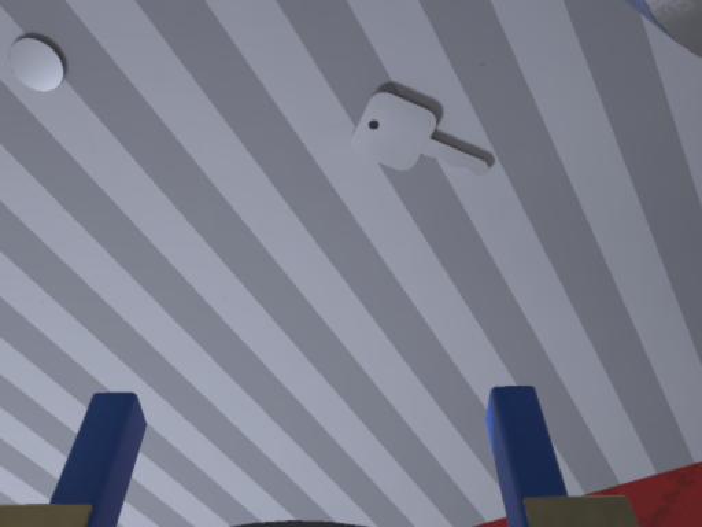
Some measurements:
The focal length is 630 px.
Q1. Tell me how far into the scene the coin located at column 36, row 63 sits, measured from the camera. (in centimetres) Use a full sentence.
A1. The distance from the camera to the coin located at column 36, row 63 is 22.5 centimetres.

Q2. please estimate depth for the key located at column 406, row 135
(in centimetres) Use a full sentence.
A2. Looking through the camera, the key located at column 406, row 135 is about 23.4 centimetres away.

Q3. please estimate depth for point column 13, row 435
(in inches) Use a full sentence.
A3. Along the camera's viewing axis, point column 13, row 435 is 13.9 inches out.

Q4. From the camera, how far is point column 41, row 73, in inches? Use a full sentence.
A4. From the lens, point column 41, row 73 is about 8.9 inches away.

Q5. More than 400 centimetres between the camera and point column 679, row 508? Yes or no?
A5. no

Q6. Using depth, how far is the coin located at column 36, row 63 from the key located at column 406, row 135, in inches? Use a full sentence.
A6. The key located at column 406, row 135 lies at a distance from the coin located at column 36, row 63 of about 5.3 inches.

